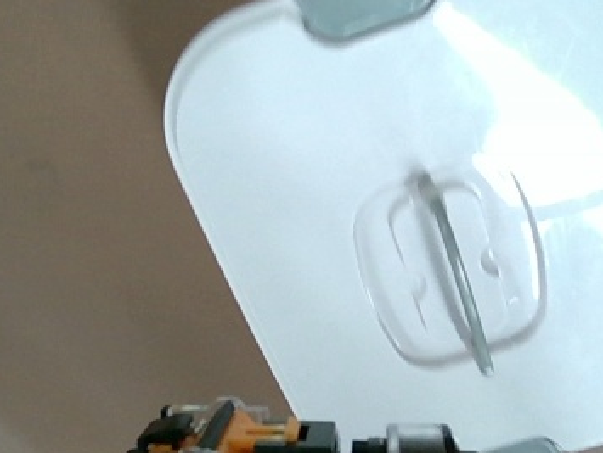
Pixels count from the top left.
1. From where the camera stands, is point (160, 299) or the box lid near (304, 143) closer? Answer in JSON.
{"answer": "box lid near (304, 143)"}
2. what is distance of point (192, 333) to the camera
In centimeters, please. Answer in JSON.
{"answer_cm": 56.0}
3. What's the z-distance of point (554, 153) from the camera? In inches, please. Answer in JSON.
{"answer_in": 12.9}
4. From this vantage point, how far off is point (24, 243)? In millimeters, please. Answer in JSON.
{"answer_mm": 527}
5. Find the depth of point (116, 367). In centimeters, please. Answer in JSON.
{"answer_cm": 57.6}
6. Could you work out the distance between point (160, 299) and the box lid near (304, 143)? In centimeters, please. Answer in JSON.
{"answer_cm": 27.0}
